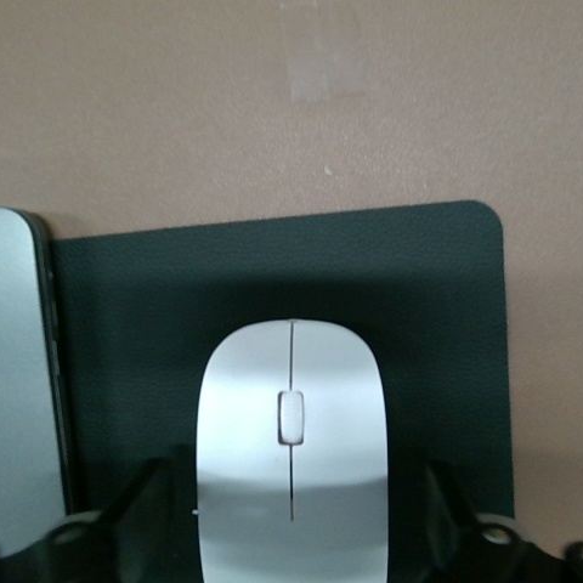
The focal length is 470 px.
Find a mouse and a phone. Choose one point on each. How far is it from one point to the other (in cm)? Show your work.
Mouse: pixel (293, 462), depth ≈ 13.5 cm
Phone: pixel (4, 448), depth ≈ 14.7 cm
Difference in the image plane ≈ 9.2 cm
Depth difference = 14.7 - 13.5 = 1.2 cm
Distance = √(difference in the image plane² + depth difference²) = √(9.2² + 1.2²) = 9.3 cm
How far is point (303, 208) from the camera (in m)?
0.152
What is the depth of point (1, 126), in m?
0.149
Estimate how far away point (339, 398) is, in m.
0.137
